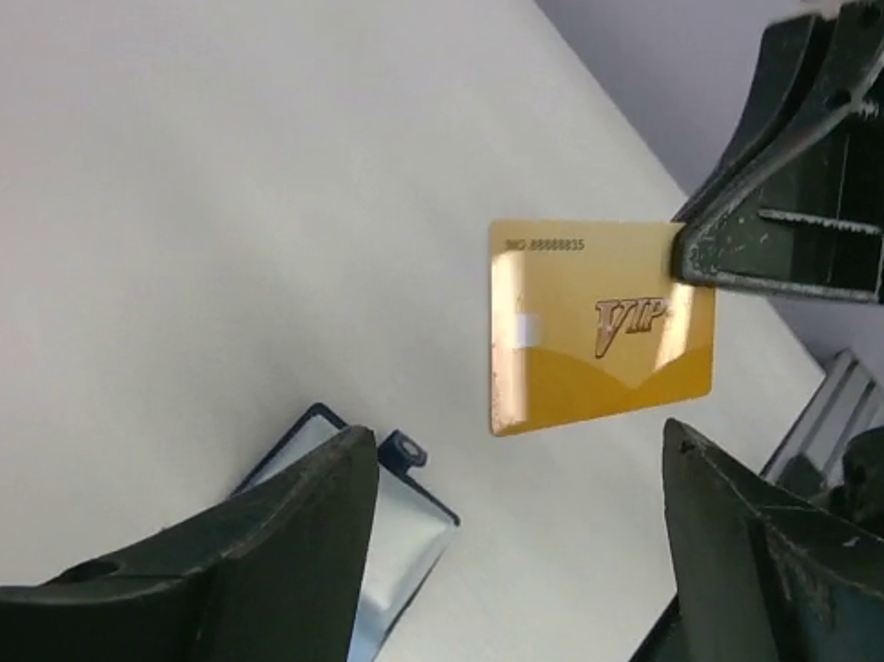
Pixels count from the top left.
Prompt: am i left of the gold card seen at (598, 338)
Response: Yes

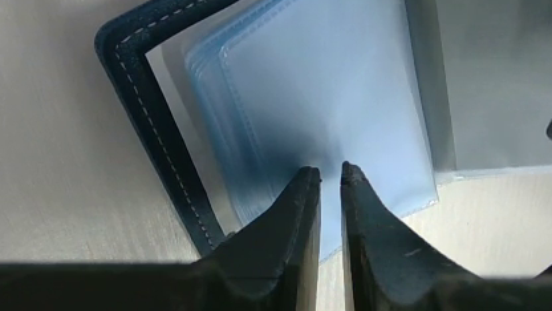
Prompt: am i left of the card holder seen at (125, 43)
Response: No

